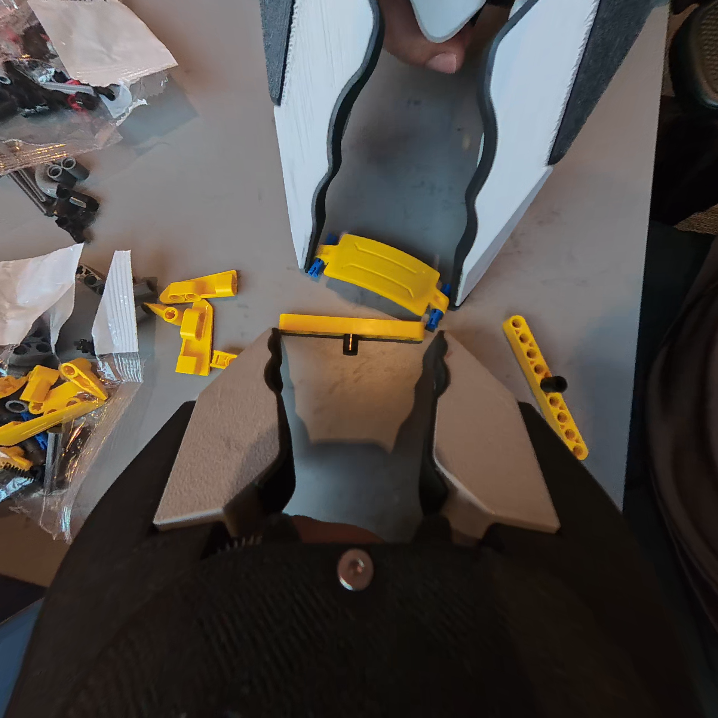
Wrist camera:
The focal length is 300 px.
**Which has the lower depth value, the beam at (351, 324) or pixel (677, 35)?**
The beam at (351, 324).

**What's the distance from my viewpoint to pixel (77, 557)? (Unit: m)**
Approximately 0.055 metres.

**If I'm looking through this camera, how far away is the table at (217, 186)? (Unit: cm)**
Approximately 16.3 centimetres.

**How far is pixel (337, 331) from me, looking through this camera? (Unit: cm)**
Approximately 14.7 centimetres.

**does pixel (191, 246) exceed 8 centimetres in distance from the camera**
Yes.

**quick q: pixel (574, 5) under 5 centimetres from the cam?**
No.

